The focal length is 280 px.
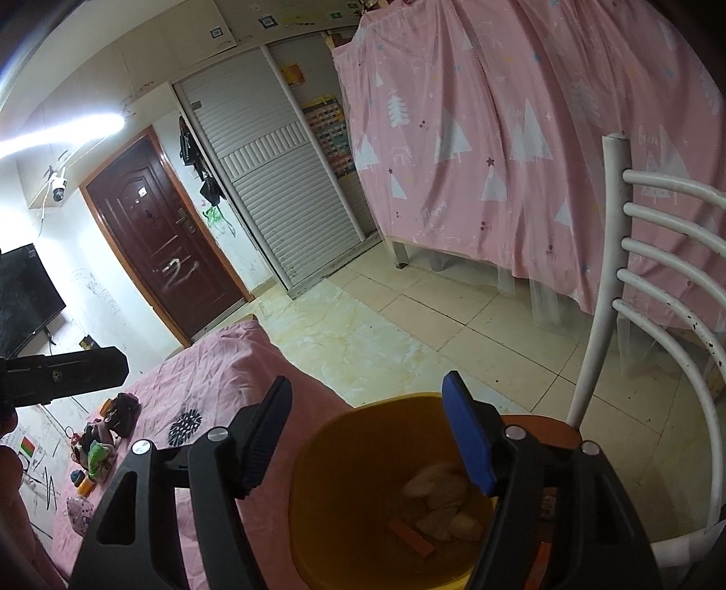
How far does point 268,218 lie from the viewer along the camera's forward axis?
6.094 ft

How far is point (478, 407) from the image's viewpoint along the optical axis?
0.290ft

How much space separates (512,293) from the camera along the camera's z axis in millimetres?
1059

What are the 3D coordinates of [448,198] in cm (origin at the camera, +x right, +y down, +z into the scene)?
(37.2, -49.7, 113.2)

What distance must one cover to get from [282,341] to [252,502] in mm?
1669

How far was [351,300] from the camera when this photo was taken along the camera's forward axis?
180.5 centimetres

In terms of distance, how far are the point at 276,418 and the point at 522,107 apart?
3.469ft

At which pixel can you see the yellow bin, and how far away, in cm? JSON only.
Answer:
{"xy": [317, 489], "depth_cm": 26.9}

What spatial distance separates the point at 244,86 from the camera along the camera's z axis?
1385 mm

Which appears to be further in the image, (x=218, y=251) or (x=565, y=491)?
(x=218, y=251)

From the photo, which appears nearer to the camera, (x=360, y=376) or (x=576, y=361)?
(x=576, y=361)

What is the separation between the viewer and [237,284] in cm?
245.9

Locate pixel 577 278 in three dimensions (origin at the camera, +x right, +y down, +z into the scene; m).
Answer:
(0.709, -0.106, 0.728)

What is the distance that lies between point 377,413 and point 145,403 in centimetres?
33.5

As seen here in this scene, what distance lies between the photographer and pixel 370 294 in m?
1.77

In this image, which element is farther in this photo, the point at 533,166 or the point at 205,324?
the point at 205,324

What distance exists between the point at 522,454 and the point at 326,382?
1299 millimetres

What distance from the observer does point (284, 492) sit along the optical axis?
8.24 inches
